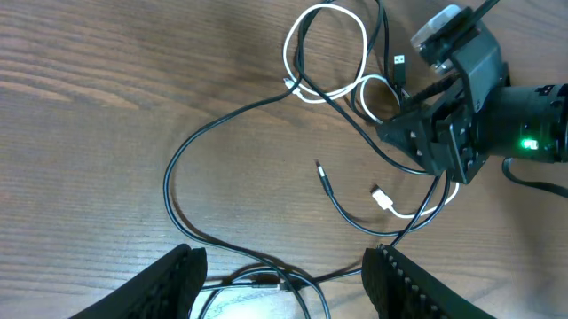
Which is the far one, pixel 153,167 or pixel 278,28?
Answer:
pixel 278,28
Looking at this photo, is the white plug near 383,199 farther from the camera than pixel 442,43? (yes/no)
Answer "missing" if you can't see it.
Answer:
yes
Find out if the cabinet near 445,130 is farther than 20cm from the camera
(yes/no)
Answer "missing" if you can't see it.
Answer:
missing
